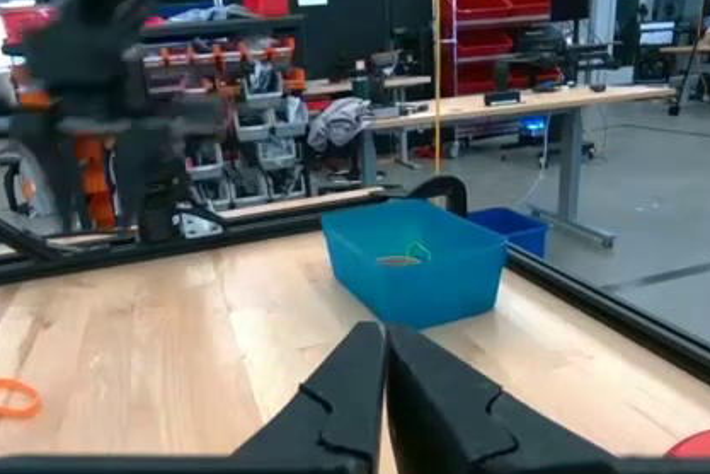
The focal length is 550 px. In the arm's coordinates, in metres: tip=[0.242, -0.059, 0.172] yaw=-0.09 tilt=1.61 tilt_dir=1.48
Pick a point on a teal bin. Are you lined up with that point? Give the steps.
Teal bin: at (436, 261)
Going straight down, the gripper lands: below the image
Gap right in the image ≈ 0.074 m
Gap up in the image ≈ 0.347 m
Image right, in the arm's axes = (cos(yaw), sin(yaw)) = (cos(-0.09), sin(-0.09)) = (0.996, -0.090)
Image up, in the arm's axes = (-sin(yaw), cos(yaw)) = (0.090, 0.996)
Move = gap right · image right + gap up · image up = 0.074 · (0.996, -0.090) + 0.347 · (0.090, 0.996) = (0.105, 0.339) m
New position = tip + move = (0.242, -0.059) + (0.105, 0.339) = (0.347, 0.280) m
Length of the move = √(0.105² + 0.339²) = 0.355 m
Lined up (within 0.02 m)? 0.355 ≥ 0.02, so no
